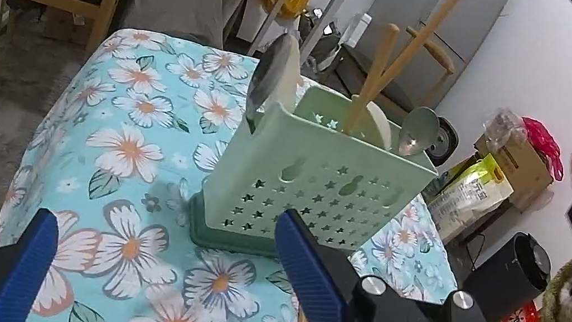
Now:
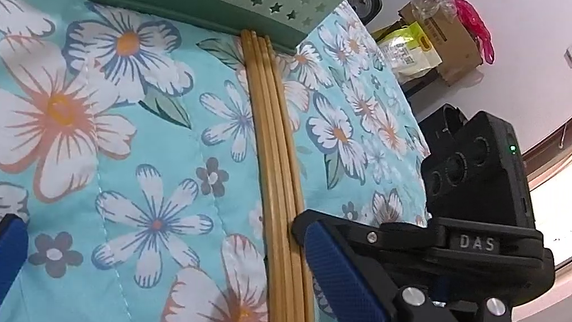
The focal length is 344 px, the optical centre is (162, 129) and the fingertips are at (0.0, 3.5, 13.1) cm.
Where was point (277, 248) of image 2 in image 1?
out of view
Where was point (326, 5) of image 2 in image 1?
[369, 232]
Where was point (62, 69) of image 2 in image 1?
[181, 305]
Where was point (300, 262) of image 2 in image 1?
out of view
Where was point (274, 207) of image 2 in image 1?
out of view
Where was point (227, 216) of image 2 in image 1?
out of view
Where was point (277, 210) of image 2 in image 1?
out of view
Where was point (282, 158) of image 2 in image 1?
out of view
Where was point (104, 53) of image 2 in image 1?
[205, 291]
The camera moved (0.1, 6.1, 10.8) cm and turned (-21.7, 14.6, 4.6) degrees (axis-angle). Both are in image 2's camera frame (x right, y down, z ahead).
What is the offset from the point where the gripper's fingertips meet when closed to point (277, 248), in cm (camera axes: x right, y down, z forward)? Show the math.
In image 1: out of view, so can't triangulate
Estimated depth ≈ 14.7 cm
Right of the camera ≈ 5.4 cm
Down from the camera ≈ 5.5 cm
Offset = (right, down, depth) − fingertips = (5.4, 5.5, 14.7) − (0.0, 3.5, 13.1) = (5.4, 2.0, 1.6) cm
Between the fingers? no
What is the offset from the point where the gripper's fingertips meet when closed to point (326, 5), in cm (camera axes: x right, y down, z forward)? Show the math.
In image 1: (369, 232)
Lens distortion: too large to triangulate
Estimated depth ≈ 22.5 cm
Right of the camera ≈ 12.3 cm
Down from the camera ≈ -9.3 cm
Offset = (right, down, depth) − fingertips = (12.3, -9.3, 22.5) − (0.0, 3.5, 13.1) = (12.3, -12.8, 9.4) cm
Between the fingers? no
